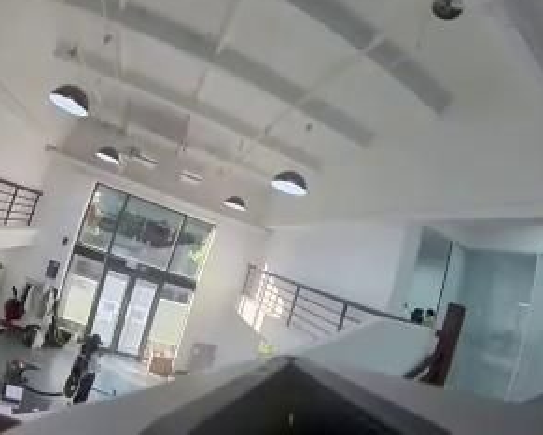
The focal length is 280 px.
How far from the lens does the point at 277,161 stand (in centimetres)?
540.2

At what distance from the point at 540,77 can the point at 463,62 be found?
74.2cm

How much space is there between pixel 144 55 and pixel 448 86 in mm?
3893

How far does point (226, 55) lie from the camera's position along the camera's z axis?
323.0 centimetres

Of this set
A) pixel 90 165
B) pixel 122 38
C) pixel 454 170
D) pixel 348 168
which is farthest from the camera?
pixel 90 165

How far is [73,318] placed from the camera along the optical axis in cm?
576.4

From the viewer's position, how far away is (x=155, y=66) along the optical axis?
3.743 metres

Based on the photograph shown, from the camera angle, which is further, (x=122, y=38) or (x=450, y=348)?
(x=122, y=38)

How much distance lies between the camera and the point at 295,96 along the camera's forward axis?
3543 millimetres

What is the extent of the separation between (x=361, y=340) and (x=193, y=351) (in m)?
5.684

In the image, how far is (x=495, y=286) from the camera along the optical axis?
327.0 cm

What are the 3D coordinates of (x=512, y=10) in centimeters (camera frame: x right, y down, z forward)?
(170.0, -152.9, 138.1)

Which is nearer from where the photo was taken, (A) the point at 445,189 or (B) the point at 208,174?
(A) the point at 445,189

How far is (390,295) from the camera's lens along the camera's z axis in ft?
10.035

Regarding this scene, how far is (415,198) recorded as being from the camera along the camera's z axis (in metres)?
2.965

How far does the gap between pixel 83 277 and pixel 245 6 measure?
634.8 centimetres

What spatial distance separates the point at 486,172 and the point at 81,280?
24.974 feet

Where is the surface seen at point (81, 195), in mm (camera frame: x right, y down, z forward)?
(-4274, -520, 5793)

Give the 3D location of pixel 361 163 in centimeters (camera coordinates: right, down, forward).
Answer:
(133.9, -82.4, 410.0)

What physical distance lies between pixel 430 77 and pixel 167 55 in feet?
10.740

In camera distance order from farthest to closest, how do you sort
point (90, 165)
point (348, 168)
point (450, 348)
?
1. point (90, 165)
2. point (348, 168)
3. point (450, 348)

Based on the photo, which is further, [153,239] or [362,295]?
[153,239]

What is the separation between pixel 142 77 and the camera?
13.239 feet
